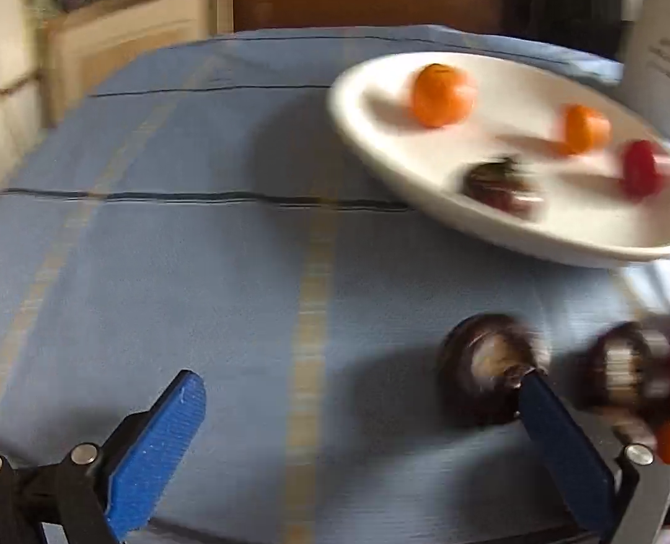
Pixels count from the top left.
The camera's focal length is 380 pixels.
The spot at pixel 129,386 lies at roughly 13.4 cm from the camera.
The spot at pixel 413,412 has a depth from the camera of 12.7 cm.
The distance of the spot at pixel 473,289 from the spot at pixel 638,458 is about 11.0 cm.
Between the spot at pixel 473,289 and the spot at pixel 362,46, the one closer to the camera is the spot at pixel 473,289.
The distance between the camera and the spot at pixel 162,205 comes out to 20.5 cm.
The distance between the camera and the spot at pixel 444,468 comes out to 11.3 cm.
